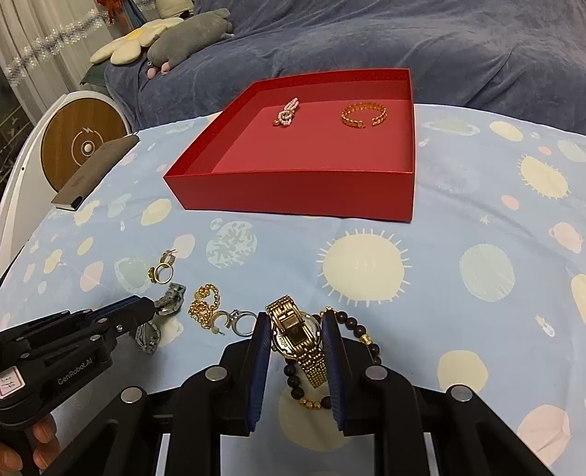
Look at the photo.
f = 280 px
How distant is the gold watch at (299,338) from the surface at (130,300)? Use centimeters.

Estimated: 14.0 cm.

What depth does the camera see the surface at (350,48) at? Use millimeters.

The surface at (350,48) sits about 657 mm away.

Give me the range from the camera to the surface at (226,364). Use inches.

That's 3.3 in.

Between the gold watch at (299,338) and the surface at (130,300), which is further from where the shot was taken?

The surface at (130,300), it's more distant.

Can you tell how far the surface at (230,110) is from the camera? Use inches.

I'd estimate 14.1 in.

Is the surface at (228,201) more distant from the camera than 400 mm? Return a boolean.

false

